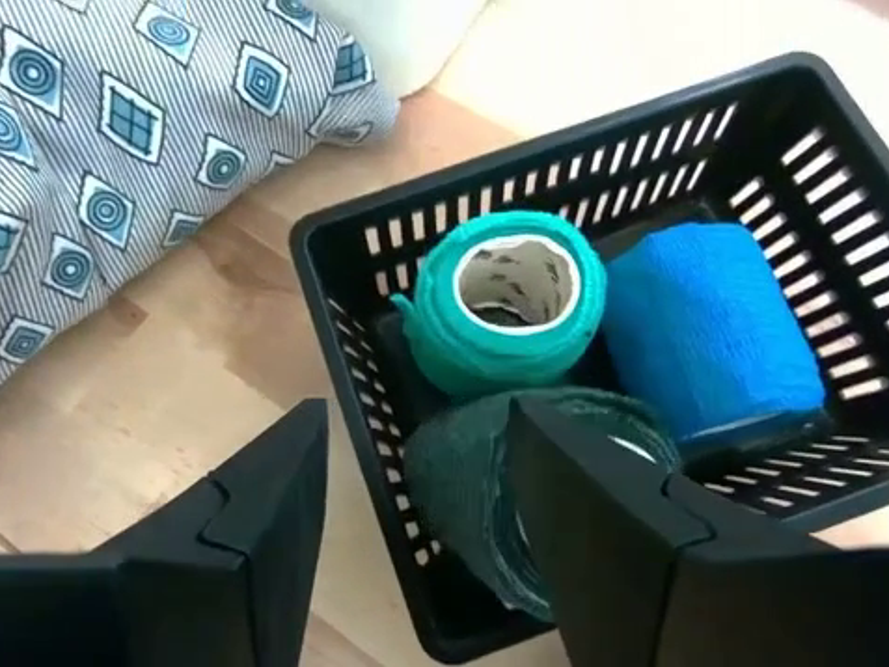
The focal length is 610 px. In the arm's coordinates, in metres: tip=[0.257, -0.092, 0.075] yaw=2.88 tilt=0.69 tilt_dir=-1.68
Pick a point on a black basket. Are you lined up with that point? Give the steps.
Black basket: pixel (824, 239)
Going straight down, the gripper lands at: (437, 455)
Gap right in the image ~ 0.115 m
Gap up in the image ~ 0.065 m
Image right, in the arm's axes = (cos(yaw), sin(yaw)) = (cos(2.88), sin(2.88)) = (-0.966, 0.259)
Image up, in the arm's axes = (-sin(yaw), cos(yaw)) = (-0.259, -0.966)
Move = gap right * image right + gap up * image up = 0.115 * (-0.966, 0.259) + 0.065 * (-0.259, -0.966) = (-0.128, -0.033) m
Target = tip + move = (0.257, -0.092) + (-0.128, -0.033) = (0.129, -0.125) m
Distance to move = sqrt((-0.128)**2 + (-0.033)**2) = 0.132 m
Lined up (within 0.02 m)? 0.132 >= 0.02, so no
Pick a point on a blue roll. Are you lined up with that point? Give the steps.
Blue roll: pixel (707, 326)
Going straight down, the gripper lands at: (437, 455)
Gap right in the image ~ 0.071 m
Gap up in the image ~ 0.033 m
Image right, in the arm's axes = (cos(yaw), sin(yaw)) = (cos(2.88), sin(2.88)) = (-0.966, 0.259)
Image up, in the arm's axes = (-sin(yaw), cos(yaw)) = (-0.259, -0.966)
Move = gap right * image right + gap up * image up = 0.071 * (-0.966, 0.259) + 0.033 * (-0.259, -0.966) = (-0.077, -0.013) m
Target = tip + move = (0.257, -0.092) + (-0.077, -0.013) = (0.180, -0.105) m
Distance to move = sqrt((-0.077)**2 + (-0.013)**2) = 0.078 m
Lined up (within 0.02 m)? 0.078 >= 0.02, so no
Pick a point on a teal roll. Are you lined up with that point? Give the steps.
Teal roll: pixel (513, 293)
Going straight down, the gripper lands at: (437, 455)
Gap right in the image ~ 0.023 m
Gap up in the image ~ 0.046 m
Image right, in the arm's axes = (cos(yaw), sin(yaw)) = (cos(2.88), sin(2.88)) = (-0.966, 0.259)
Image up, in the arm's axes = (-sin(yaw), cos(yaw)) = (-0.259, -0.966)
Move = gap right * image right + gap up * image up = 0.023 * (-0.966, 0.259) + 0.046 * (-0.259, -0.966) = (-0.034, -0.038) m
Target = tip + move = (0.257, -0.092) + (-0.034, -0.038) = (0.223, -0.130) m
Distance to move = sqrt((-0.034)**2 + (-0.038)**2) = 0.051 m
Lined up (within 0.02 m)? 0.051 >= 0.02, so no
